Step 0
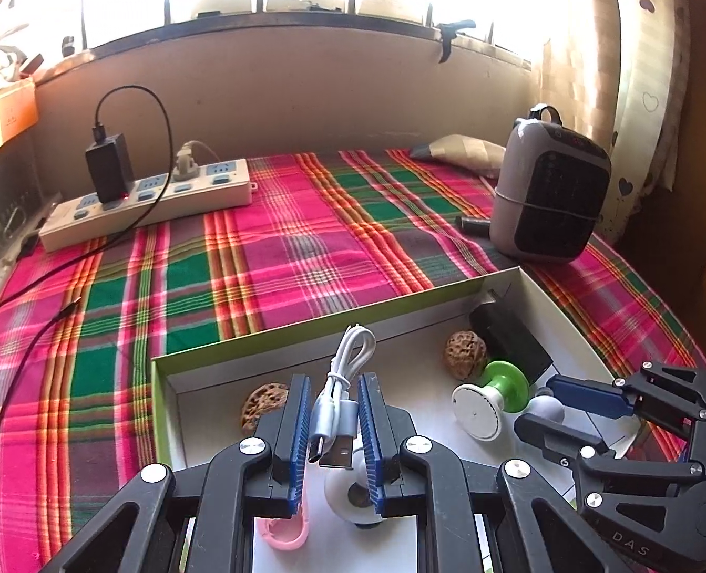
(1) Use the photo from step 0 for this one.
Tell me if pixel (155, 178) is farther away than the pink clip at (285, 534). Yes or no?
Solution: yes
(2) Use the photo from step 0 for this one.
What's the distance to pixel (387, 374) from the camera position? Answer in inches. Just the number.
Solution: 7.1
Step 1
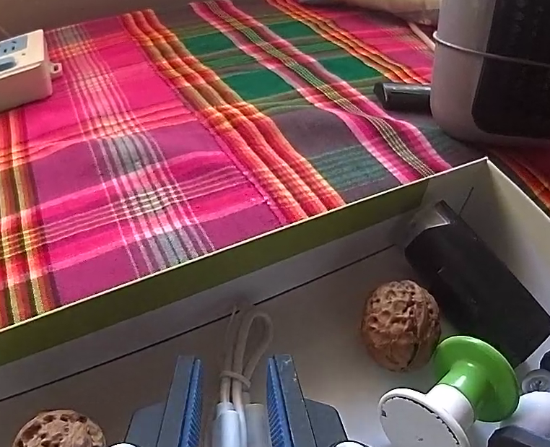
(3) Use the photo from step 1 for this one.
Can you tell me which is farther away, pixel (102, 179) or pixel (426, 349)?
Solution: pixel (102, 179)
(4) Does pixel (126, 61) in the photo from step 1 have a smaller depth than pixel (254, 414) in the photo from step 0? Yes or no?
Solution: no
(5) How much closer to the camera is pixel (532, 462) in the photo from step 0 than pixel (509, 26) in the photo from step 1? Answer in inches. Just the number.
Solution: 1.7
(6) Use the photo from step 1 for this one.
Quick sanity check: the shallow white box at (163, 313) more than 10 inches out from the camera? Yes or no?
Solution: no
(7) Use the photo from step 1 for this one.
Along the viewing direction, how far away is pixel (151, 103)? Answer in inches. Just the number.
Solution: 10.0
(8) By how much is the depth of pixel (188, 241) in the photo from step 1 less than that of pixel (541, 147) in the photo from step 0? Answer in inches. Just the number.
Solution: 1.3
